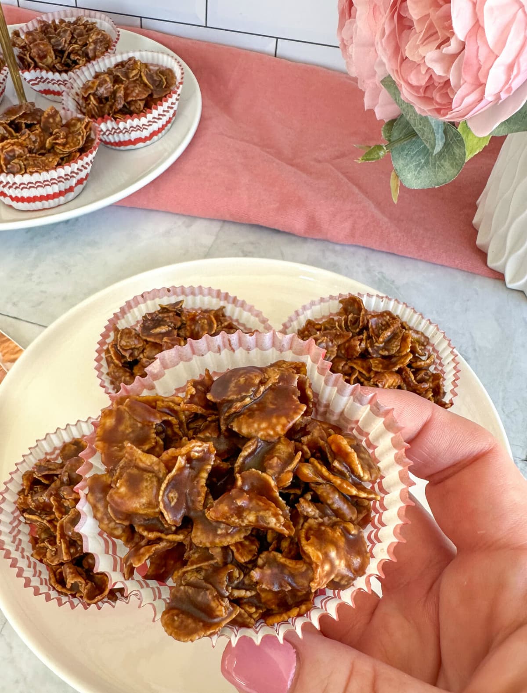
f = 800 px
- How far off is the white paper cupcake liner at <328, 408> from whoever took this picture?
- Roughly 0.183 meters.
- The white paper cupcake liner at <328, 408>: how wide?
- Roughly 0.073 meters.
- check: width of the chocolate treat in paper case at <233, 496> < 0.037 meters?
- No.
